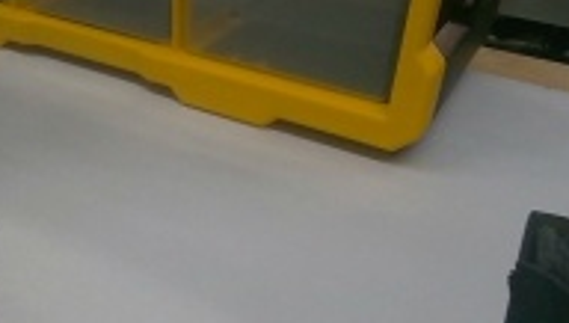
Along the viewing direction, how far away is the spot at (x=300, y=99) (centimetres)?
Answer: Maybe 31.8 centimetres.
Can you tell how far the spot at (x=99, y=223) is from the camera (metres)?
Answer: I'd say 0.255 metres.
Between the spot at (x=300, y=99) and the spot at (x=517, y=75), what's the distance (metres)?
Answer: 0.164 metres or so.
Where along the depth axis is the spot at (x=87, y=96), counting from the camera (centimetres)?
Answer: The depth is 35.0 centimetres.
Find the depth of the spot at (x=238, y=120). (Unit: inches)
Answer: I'd estimate 13.4 inches.
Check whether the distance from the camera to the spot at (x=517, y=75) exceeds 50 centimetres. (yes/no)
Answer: No
